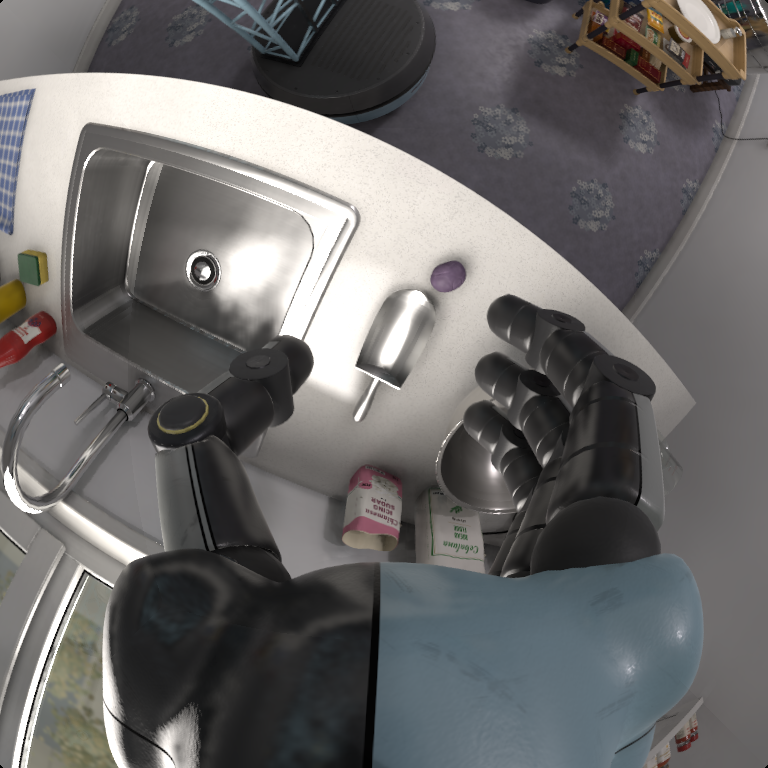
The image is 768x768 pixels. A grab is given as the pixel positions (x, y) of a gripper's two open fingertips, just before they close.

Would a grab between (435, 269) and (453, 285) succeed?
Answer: No

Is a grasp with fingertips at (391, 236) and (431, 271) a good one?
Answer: No

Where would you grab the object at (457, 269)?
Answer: [[440, 253], [452, 294]]

